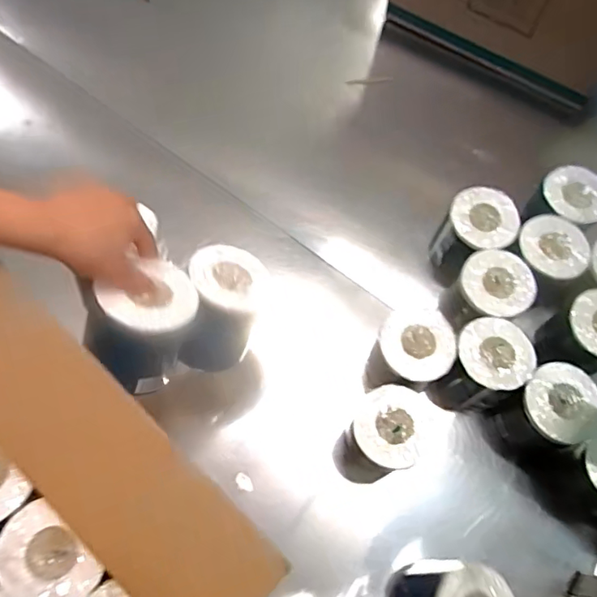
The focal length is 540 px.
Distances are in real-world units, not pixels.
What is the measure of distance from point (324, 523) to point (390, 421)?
0.240 meters

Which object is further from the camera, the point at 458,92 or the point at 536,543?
the point at 458,92

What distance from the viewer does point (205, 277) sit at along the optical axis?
56.3 centimetres

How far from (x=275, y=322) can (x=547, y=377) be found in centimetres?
39.3

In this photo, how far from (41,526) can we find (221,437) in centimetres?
36.4

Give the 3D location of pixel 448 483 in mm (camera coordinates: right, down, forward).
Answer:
(207, 255, 744)

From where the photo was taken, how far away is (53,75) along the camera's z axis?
0.957 metres

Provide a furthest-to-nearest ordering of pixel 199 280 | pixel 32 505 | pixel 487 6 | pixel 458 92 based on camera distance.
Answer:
pixel 458 92, pixel 487 6, pixel 199 280, pixel 32 505

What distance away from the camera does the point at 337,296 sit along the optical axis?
0.822m

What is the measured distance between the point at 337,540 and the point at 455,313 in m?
0.356

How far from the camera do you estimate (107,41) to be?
4.568 feet

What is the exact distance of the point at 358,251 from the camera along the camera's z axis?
819 millimetres

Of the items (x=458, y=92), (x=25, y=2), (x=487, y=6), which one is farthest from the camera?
(x=25, y=2)

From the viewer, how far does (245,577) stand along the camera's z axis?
13.79 inches

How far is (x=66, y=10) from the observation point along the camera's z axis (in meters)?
1.341

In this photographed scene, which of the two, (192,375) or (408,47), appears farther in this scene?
(408,47)

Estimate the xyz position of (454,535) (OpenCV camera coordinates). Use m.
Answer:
(0.207, 0.315, 0.718)

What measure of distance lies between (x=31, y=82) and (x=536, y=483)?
1021 mm

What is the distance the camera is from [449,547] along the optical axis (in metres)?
0.712

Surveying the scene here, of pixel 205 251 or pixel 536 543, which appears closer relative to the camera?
pixel 205 251

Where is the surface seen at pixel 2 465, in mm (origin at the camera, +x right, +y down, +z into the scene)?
(-273, 154, 498)

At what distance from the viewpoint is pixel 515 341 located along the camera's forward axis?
0.659m

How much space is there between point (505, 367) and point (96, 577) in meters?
0.488
